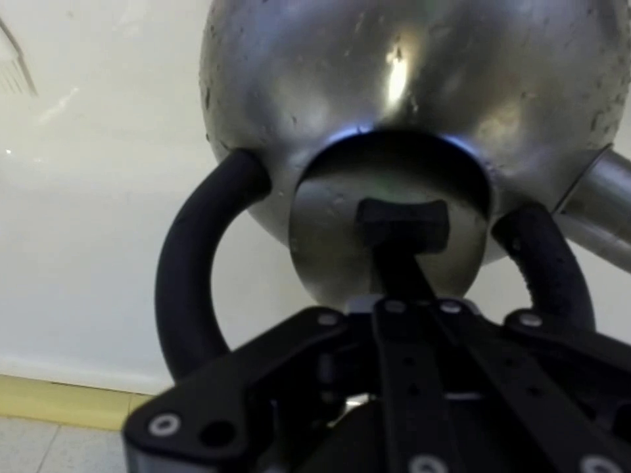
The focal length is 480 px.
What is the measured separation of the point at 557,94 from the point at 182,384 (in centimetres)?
13.3

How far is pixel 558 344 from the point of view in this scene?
4.41 inches

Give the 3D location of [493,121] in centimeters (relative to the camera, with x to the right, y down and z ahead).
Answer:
(5.3, -3.5, 14.6)

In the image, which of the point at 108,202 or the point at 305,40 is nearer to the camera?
the point at 305,40

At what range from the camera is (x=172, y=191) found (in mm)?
370

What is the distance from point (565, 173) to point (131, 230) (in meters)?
0.298

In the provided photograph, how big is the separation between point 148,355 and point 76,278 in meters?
0.085

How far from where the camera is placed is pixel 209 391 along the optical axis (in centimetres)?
9.4

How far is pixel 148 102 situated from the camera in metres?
0.323

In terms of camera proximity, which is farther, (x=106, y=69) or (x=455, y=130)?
(x=106, y=69)

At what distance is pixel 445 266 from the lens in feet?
0.533

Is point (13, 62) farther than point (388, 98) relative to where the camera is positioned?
Yes

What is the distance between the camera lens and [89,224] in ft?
1.193

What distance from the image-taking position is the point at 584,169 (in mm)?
163

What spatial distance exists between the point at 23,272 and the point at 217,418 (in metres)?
0.320

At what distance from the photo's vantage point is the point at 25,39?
0.300 metres

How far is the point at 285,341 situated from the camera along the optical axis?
111mm

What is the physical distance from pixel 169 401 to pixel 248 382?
0.015 m

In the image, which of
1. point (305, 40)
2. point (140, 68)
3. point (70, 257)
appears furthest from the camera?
point (70, 257)

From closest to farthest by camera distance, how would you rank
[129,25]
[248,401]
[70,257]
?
[248,401] < [129,25] < [70,257]

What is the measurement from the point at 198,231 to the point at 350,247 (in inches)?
1.97

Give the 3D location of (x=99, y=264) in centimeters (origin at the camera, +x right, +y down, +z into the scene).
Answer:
(-15.7, 2.0, 34.6)

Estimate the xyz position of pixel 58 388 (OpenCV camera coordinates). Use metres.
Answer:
(-0.173, 0.102, 0.320)
